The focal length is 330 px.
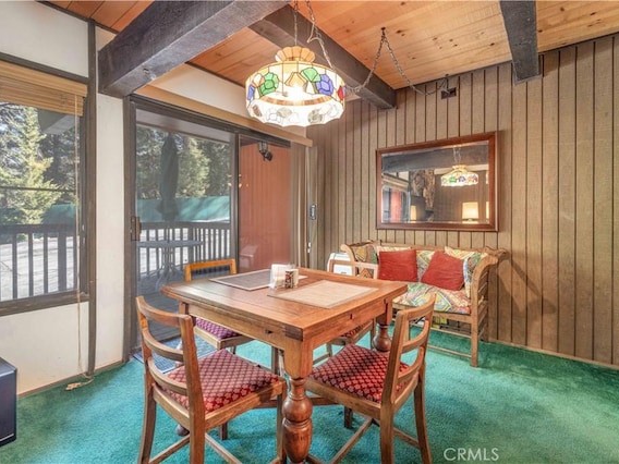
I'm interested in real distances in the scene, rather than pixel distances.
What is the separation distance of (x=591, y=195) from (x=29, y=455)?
4049 mm

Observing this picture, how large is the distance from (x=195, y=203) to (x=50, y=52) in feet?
4.93

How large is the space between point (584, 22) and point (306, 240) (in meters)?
3.11

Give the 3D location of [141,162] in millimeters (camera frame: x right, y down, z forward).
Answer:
(-1423, -583, 2686)

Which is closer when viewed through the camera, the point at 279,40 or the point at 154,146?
the point at 279,40

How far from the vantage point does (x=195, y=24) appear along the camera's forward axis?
5.42 feet

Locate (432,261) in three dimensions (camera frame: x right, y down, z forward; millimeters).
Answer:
(1173, 289, 3201)

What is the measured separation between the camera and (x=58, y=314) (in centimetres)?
216

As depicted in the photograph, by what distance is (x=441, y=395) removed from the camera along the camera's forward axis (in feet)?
7.12

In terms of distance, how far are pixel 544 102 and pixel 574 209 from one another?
3.09 ft

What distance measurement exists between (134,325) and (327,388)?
6.34ft

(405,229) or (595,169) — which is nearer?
(595,169)

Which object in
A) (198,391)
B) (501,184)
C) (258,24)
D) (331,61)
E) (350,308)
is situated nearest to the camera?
(198,391)

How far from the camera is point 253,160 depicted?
12.2ft

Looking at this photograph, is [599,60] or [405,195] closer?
[599,60]

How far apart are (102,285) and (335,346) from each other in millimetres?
1960

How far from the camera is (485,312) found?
9.84ft

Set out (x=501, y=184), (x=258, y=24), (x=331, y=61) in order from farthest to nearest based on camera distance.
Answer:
(x=501, y=184), (x=331, y=61), (x=258, y=24)

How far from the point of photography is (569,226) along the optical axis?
9.24ft

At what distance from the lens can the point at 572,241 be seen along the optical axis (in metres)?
2.81

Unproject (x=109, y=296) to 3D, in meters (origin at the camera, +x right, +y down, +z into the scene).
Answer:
(-1.54, 0.50, 2.43)

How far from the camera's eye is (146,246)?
2853mm

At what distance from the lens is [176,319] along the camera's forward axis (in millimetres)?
1142
